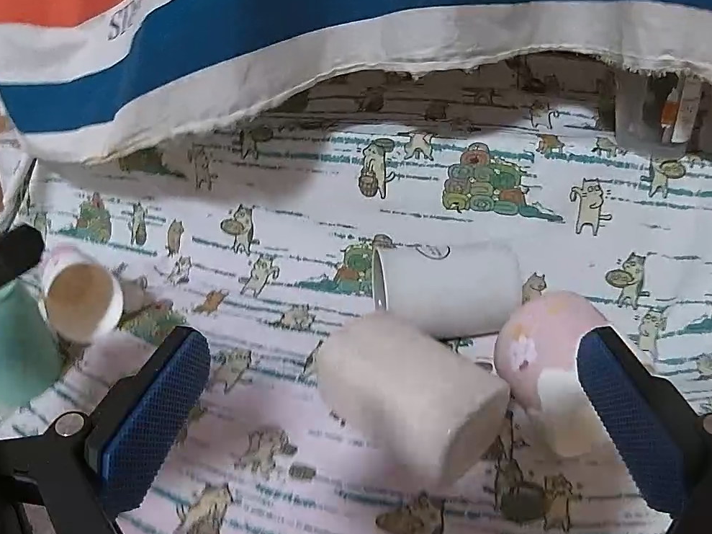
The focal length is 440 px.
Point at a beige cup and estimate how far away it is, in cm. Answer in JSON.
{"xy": [412, 396], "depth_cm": 21.9}
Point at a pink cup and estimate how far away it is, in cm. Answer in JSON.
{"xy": [547, 371], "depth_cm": 23.8}
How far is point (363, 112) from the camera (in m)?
0.46
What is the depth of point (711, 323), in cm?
35.1
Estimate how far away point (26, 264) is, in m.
0.13
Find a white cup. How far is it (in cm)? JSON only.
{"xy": [445, 287], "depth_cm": 32.4}
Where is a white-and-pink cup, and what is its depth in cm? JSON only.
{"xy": [83, 291], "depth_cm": 34.8}
